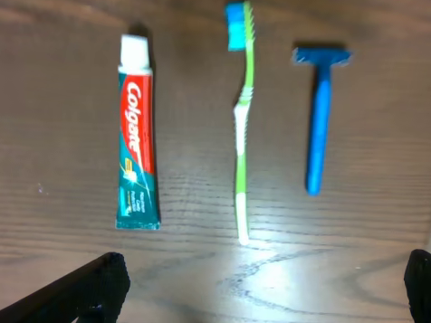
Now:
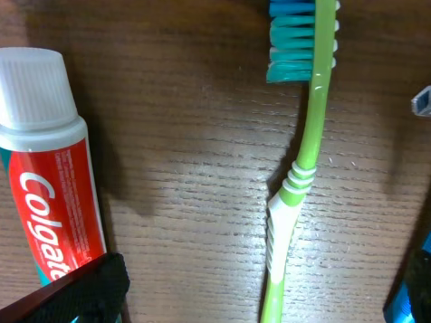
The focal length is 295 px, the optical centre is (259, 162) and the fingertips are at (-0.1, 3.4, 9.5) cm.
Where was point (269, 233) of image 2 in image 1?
[233, 122]
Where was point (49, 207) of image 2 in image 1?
[137, 102]
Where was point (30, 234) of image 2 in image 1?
[124, 117]
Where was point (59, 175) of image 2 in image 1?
[143, 87]
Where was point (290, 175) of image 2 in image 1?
[242, 92]
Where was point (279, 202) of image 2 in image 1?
[238, 105]
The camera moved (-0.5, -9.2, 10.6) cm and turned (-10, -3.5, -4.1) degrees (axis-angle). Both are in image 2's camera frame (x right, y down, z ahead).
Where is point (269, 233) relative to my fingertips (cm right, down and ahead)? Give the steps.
Match in image 1: (233, 122)
Lens distortion: small
Corrected for the turn = (233, 122) rotated by (10, 3.5, 4.1) degrees = (255, 67)
Shift in y = 67 - 233 = -166 px
Pixels from centre = 67 - 162 = -95 px
Depth = (focal length * move down - pixels from centre * move ahead) / shift = (295 * (-9.2) - (-95) * 10.6) / (-166) = (-2714 - (-1007)) / (-166) = -1707 / (-166) = 10.3 cm
Right of the camera = (x - centre x) * depth / focal length = (269 - 259) * 10.3 / 295 = 0.3 cm
Down from the camera = (y - centre y) * depth / focal length = (233 - 162) * 10.3 / 295 = 2.5 cm
From the fingertips = (right, down, depth) - fingertips = (0.3, 2.5, 10.3) - (-0.1, 3.4, 9.5) = (0.4, -0.9, 0.8) cm
Would closing now pinch that exact spot? maybe
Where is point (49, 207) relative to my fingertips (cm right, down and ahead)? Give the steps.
Match in image 1: (137, 102)
Lens distortion: small
Corrected for the turn = (137, 102) rotated by (10, 3.5, 4.1) degrees = (158, 40)
Shift in y = 40 - 207 = -167 px
Pixels from centre = 40 - 162 = -122 px
Depth = (focal length * move down - pixels from centre * move ahead) / shift = (295 * (-9.2) - (-122) * 10.6) / (-167) = (-2714 - (-1293.2)) / (-167) = -1420.8 / (-167) = 8.5 cm
Right of the camera = (x - centre x) * depth / focal length = (49 - 259) * 8.5 / 295 = -6.1 cm
Down from the camera = (y - centre y) * depth / focal length = (207 - 162) * 8.5 / 295 = 1.3 cm
From the fingertips = (right, down, depth) - fingertips = (-6.1, 1.3, 8.5) - (-0.1, 3.4, 9.5) = (-6.0, -2.1, -1.0) cm
Would closing now pinch that exact spot? no
